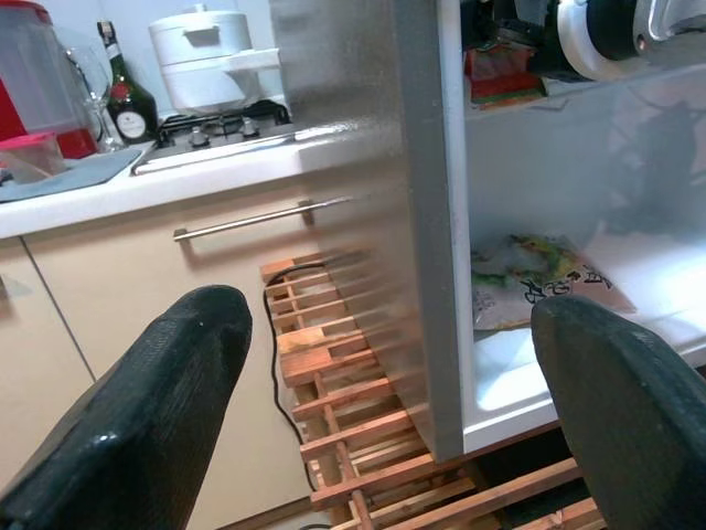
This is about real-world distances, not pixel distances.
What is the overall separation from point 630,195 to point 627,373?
0.55m

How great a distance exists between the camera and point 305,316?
0.54 meters

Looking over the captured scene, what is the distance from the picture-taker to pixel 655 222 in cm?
51.4

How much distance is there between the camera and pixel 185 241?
64.1 cm

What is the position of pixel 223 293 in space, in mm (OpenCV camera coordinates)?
(-26, 5, 89)

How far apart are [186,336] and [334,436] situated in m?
0.32

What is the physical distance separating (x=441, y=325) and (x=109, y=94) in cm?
93.3

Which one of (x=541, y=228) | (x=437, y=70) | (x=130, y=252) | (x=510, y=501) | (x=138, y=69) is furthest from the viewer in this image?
(x=138, y=69)

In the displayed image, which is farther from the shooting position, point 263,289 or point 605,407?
point 263,289

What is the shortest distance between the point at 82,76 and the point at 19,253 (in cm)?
50.9

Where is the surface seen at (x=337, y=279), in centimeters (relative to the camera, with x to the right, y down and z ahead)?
(-2.4, 1.8, 56.8)

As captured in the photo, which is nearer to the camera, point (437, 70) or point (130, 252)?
point (437, 70)

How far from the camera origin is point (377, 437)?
0.37 metres

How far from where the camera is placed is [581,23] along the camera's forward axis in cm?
23.5

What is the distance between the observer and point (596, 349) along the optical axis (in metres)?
0.08

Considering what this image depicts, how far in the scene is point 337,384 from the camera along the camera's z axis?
43.7 centimetres

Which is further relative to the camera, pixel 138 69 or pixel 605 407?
pixel 138 69

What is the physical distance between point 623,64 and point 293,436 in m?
0.77

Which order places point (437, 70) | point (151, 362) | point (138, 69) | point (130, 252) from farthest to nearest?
1. point (138, 69)
2. point (130, 252)
3. point (437, 70)
4. point (151, 362)

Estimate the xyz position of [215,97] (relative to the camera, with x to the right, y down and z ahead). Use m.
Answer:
(-0.265, -0.318, 0.846)

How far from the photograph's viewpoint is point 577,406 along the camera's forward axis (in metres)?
0.08

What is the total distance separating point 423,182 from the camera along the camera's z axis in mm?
232

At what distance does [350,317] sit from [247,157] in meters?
0.28
